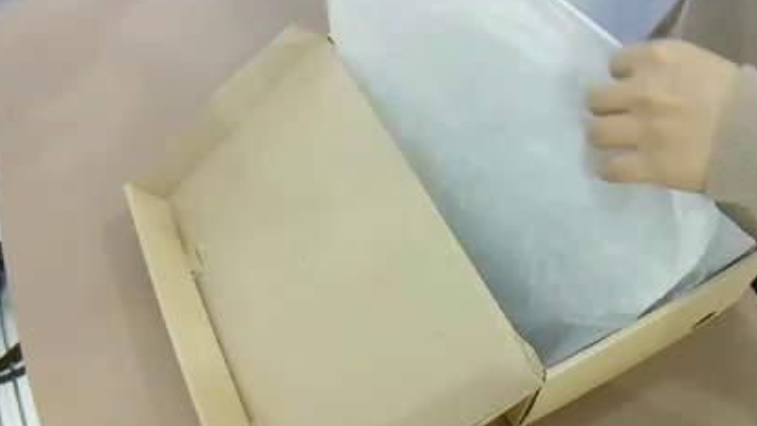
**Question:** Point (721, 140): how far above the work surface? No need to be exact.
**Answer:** Approx. 234 mm.

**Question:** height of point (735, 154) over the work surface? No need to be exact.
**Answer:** Approx. 231 mm.

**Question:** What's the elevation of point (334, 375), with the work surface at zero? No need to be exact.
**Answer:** Approx. 50 mm.

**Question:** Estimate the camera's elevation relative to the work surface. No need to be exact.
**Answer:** Approx. 479 mm.

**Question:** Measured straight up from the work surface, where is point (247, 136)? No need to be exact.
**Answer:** Approx. 70 mm.

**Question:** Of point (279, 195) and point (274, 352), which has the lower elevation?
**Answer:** Point (274, 352).

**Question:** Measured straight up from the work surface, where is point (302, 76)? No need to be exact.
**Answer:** Approx. 106 mm.

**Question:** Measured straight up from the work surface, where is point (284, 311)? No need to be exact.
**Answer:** Approx. 42 mm.

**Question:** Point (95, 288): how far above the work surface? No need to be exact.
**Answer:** Approx. 0 mm.

